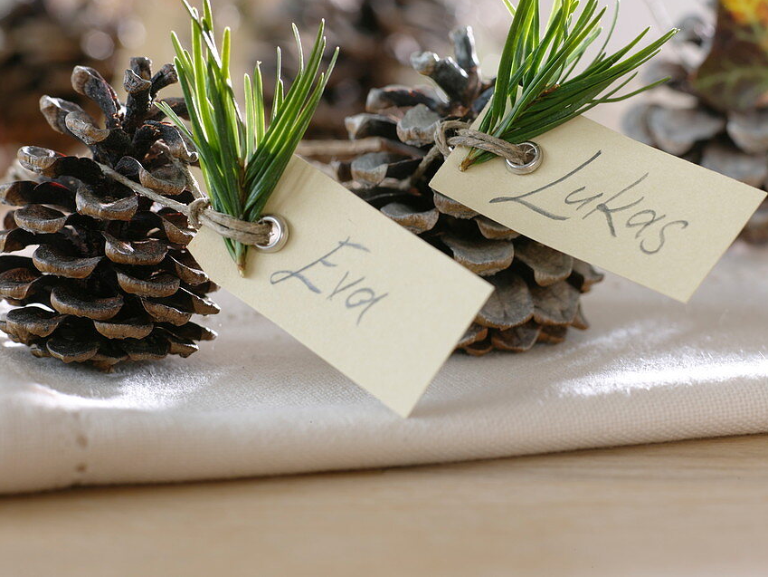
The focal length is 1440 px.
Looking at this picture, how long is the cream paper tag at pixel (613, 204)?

It comes to about 0.056 m.

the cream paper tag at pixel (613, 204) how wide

Something like 0.024 m.

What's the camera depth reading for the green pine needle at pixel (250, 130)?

I'd estimate 0.269 m.

